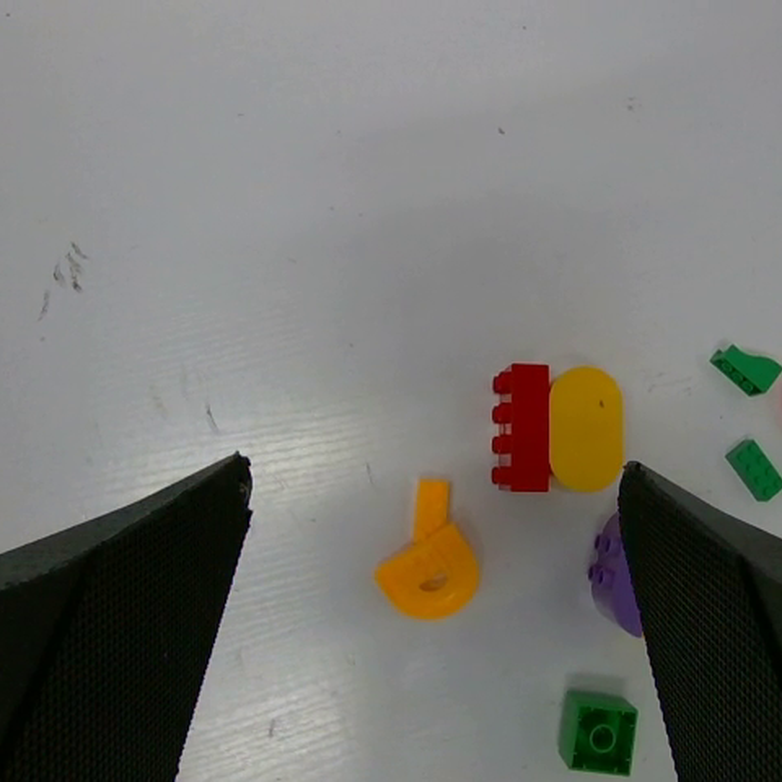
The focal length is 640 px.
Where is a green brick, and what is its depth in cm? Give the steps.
Position in the image: (598, 724)
Opposite edges: (560, 728), (635, 738)
Apparent span = √((635 - 560)² + (738 - 728)²) = 76 px
True span ≈ 3.7 cm
Distance from the camera = focal length · true span / apparent span = 640 · 3.7 / 76 = 31.2 cm
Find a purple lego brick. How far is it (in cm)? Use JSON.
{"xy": [610, 574], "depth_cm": 31.7}
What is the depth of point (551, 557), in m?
0.34
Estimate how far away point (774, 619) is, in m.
0.07
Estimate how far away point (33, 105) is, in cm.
33.6
